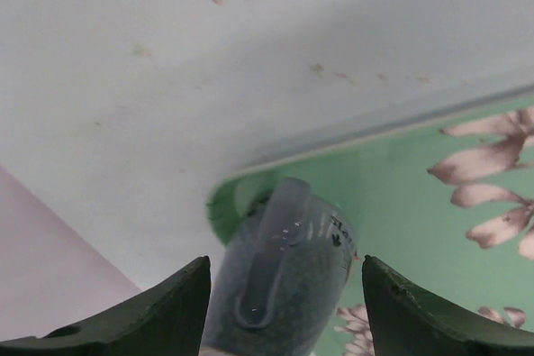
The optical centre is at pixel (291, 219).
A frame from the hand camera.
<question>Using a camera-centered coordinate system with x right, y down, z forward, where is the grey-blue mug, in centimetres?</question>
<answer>(-0.5, 3.3, 14.9)</answer>
